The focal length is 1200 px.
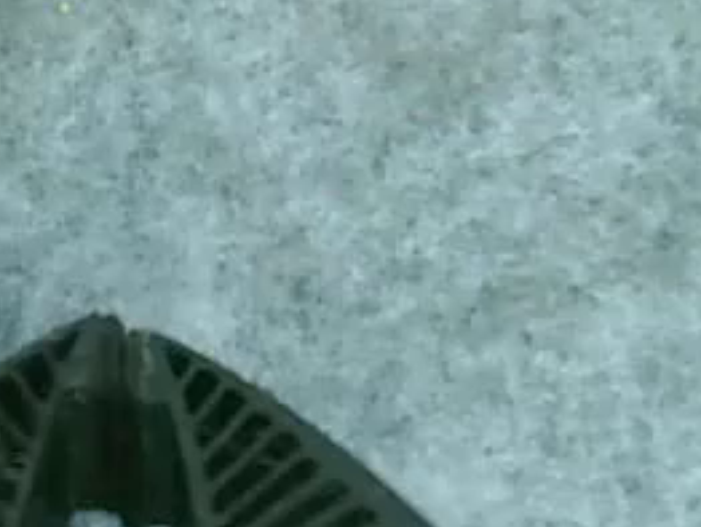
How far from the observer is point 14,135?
137 mm

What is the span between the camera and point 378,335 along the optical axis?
0.139 meters

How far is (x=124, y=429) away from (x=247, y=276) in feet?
0.083

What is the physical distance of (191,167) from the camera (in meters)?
0.138

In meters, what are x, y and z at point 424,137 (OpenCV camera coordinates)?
(0.009, -0.015, 0.141)

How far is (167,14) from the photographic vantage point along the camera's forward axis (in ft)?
0.456

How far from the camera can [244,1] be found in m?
0.140

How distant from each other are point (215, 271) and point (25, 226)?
0.074 ft

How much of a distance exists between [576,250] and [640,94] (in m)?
0.020

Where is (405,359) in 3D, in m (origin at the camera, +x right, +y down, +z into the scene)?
(0.006, 0.011, 0.139)

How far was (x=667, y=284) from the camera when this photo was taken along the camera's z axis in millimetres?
142

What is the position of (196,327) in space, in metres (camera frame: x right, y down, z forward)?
(-0.017, 0.007, 0.138)

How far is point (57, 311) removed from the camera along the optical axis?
0.136m

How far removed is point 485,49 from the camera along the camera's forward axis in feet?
0.466

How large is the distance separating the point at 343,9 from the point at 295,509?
65mm

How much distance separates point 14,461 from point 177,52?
54mm

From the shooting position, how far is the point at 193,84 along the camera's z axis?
13.9 centimetres
